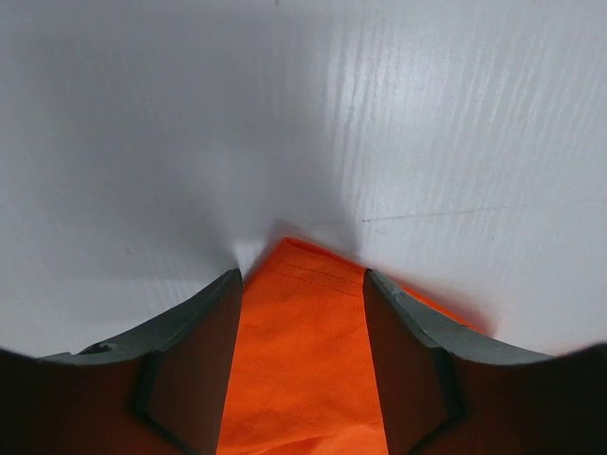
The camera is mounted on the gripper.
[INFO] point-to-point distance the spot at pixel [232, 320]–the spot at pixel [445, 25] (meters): 0.12
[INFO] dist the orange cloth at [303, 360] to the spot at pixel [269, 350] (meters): 0.02
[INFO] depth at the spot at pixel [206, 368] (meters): 0.09
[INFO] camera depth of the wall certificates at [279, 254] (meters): no wall certificates visible
